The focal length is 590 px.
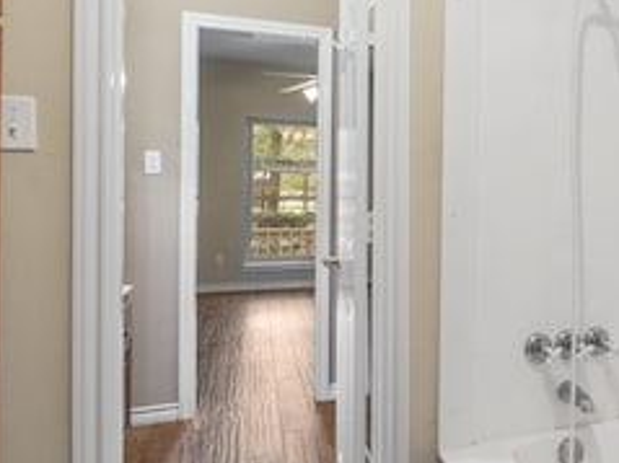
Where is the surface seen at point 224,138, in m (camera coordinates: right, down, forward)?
(-0.84, -1.13, 7.81)

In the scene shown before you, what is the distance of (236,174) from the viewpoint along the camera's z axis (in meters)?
7.93

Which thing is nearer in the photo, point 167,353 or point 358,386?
point 358,386

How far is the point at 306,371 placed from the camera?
4269 mm

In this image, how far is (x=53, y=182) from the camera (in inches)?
60.0

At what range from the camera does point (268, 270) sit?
320 inches

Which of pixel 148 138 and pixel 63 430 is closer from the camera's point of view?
pixel 63 430

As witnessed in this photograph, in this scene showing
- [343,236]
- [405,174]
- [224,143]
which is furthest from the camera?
[224,143]

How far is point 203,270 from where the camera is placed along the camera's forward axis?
801cm

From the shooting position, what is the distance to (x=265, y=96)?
25.6 ft

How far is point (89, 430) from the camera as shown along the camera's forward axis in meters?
1.54

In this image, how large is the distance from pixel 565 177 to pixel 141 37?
8.03 feet

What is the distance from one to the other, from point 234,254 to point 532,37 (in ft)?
21.9

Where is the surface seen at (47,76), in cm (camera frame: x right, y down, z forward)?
(-51, -34, 152)

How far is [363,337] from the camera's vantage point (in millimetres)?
1703

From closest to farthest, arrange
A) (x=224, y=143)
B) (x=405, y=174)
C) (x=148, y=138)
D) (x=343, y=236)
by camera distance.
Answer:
(x=405, y=174)
(x=343, y=236)
(x=148, y=138)
(x=224, y=143)

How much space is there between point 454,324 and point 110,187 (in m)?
0.87

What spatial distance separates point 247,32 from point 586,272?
95.9 inches

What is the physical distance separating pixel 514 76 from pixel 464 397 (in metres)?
0.90

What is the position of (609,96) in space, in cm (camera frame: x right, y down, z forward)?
(89, -40, 158)

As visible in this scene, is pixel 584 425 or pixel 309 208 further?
pixel 309 208

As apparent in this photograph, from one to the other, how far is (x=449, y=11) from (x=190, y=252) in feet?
7.24

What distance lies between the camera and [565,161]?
1.58 metres
